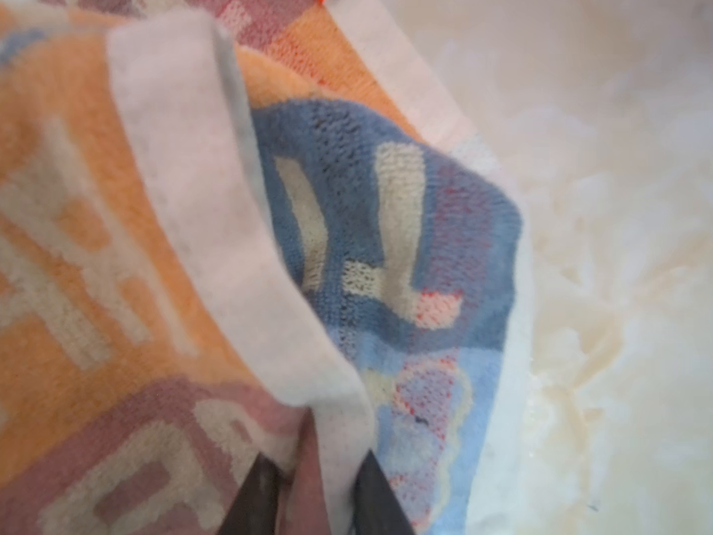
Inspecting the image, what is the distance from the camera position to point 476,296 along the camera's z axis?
9.0cm

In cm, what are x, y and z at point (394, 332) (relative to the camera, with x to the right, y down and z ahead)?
(0.9, 1.6, 9.2)

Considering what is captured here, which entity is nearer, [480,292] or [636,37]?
[480,292]

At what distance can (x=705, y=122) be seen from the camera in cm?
11.6

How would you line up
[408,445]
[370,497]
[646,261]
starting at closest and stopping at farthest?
[370,497] → [408,445] → [646,261]

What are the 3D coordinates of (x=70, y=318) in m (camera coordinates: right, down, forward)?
(-0.084, 0.014, 0.088)

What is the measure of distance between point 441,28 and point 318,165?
63mm

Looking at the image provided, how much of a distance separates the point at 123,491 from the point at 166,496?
0.042 ft

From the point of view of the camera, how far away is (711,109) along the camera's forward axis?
0.116 metres

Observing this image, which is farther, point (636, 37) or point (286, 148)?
point (636, 37)

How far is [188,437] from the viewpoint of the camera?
0.095 meters

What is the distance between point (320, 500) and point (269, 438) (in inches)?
0.71

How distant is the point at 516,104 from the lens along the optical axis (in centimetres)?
11.1

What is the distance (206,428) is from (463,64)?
0.425ft

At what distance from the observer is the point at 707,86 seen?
116mm

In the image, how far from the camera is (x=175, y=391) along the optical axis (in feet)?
0.310

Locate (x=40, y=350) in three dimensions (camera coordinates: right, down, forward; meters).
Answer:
(-0.094, 0.023, 0.088)

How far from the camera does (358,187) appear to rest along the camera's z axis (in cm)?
8.2

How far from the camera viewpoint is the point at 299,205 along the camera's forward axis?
0.088 metres

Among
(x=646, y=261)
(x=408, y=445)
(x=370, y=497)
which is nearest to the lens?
(x=370, y=497)

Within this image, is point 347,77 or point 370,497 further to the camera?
point 347,77

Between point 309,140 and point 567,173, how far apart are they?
0.082m

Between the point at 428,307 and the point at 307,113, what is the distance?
53 millimetres
